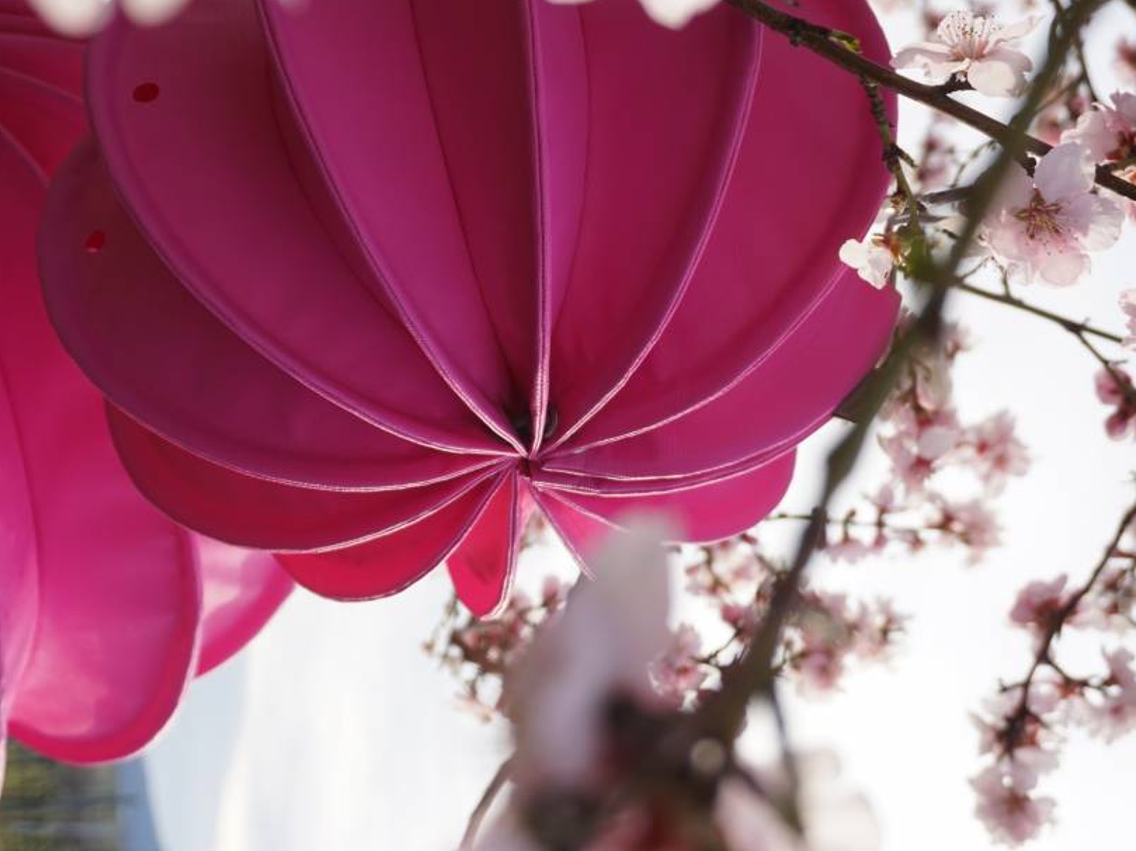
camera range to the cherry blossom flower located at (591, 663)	173 mm.
